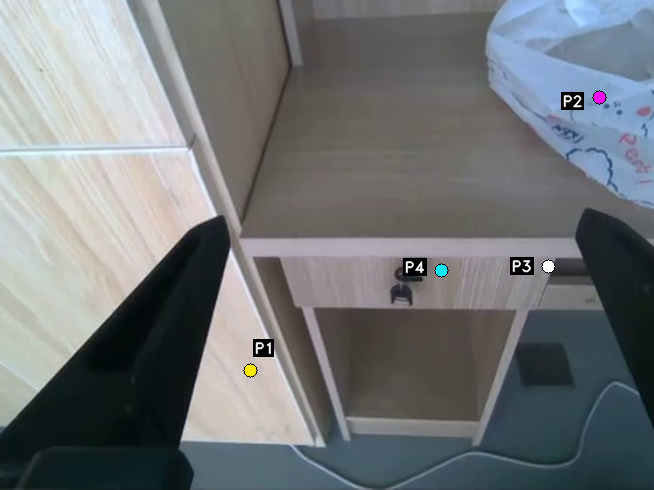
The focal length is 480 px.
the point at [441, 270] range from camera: 47.9 centimeters
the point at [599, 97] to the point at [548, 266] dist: 16.5 centimeters
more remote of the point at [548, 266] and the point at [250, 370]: the point at [250, 370]
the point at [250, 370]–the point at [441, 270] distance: 33.9 centimeters
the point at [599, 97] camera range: 39.7 centimeters
